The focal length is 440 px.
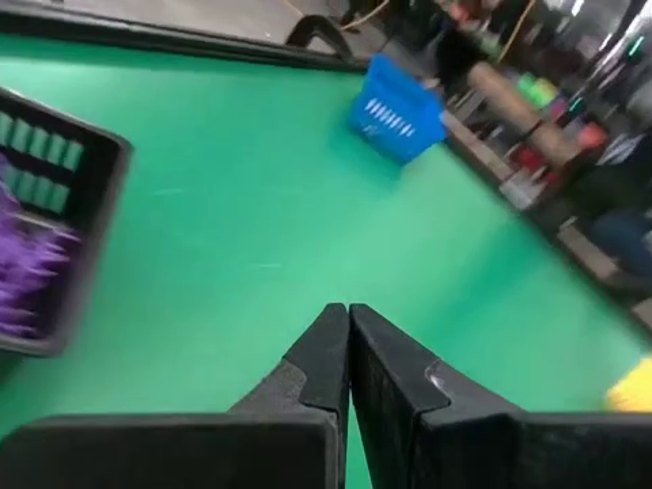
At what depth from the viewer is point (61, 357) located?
171mm

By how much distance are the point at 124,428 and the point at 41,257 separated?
0.539 ft

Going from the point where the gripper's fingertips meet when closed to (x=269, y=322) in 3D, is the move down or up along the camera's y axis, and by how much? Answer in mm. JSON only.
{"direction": "down", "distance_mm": 24}

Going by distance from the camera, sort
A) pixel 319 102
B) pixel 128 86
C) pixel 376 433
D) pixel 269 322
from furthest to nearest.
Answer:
pixel 319 102, pixel 128 86, pixel 269 322, pixel 376 433

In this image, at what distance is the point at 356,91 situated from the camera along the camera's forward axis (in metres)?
0.675

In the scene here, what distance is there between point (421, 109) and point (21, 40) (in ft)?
1.586

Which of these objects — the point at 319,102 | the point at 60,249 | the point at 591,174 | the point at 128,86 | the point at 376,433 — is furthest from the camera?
the point at 591,174

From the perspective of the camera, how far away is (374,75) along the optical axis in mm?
628

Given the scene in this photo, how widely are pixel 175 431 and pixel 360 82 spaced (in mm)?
743

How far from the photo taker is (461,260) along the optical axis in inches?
18.35

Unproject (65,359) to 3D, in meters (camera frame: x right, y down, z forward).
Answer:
(-0.105, 0.046, 0.171)

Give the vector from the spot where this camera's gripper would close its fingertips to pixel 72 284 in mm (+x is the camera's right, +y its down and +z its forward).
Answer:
(-89, -7, 30)

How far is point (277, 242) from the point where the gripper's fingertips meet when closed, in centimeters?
20.2

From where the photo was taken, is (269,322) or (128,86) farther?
(128,86)

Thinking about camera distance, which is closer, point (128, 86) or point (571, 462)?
point (571, 462)

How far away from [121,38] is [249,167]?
0.157 metres

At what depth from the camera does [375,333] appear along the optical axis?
8.7 centimetres

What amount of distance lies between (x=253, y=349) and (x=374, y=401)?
0.160 metres

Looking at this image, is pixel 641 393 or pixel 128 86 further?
pixel 641 393

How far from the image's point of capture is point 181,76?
39.0cm

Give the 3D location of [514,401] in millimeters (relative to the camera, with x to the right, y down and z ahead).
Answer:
(144, 121, 340)

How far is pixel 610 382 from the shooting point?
47.4 centimetres

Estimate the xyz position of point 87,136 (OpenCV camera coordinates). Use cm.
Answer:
(-10.4, -4.7, 18.6)

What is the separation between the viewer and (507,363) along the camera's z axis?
0.374 metres

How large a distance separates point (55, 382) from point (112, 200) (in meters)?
0.073

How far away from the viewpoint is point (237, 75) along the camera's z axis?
462 mm

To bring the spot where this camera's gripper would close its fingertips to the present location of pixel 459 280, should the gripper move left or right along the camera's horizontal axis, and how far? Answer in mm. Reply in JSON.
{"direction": "right", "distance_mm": 123}
